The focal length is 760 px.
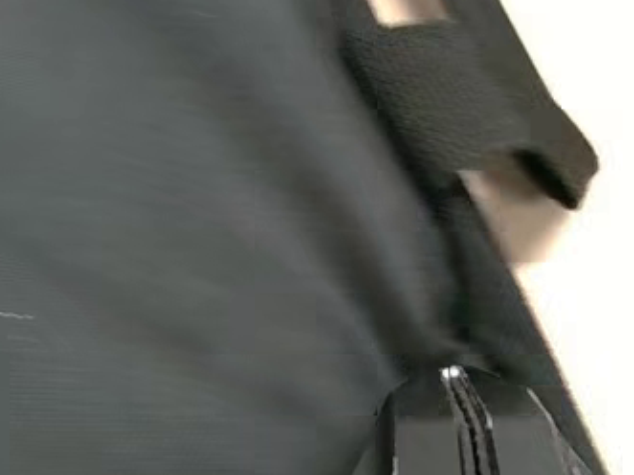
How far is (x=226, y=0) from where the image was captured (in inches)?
4.94

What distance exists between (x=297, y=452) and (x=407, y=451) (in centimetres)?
2.0

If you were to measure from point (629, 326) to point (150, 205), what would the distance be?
0.246ft

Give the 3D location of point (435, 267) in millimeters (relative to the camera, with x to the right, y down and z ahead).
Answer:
(17, 4, 106)

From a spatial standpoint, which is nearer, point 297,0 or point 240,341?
point 240,341

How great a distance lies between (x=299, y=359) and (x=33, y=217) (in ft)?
0.122

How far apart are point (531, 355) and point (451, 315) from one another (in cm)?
1.2

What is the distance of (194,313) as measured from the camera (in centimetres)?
9.4

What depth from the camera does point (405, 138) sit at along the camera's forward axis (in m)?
0.116

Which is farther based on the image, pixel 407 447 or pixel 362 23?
pixel 362 23

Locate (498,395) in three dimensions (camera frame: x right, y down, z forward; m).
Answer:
(0.019, 0.017, 0.078)

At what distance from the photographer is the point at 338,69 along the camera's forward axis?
0.124 m

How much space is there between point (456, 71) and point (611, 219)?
37 mm

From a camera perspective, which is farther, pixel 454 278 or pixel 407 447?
pixel 454 278

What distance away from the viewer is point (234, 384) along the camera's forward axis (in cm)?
9.0

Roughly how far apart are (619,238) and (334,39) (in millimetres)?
59

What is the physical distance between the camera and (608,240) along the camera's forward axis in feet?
0.410

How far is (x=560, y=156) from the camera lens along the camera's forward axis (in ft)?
0.397

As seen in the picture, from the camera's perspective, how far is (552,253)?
0.397 feet

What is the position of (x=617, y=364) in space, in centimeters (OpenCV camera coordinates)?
(4.6, 2.0, 11.1)

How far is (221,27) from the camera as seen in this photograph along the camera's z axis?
0.123 meters
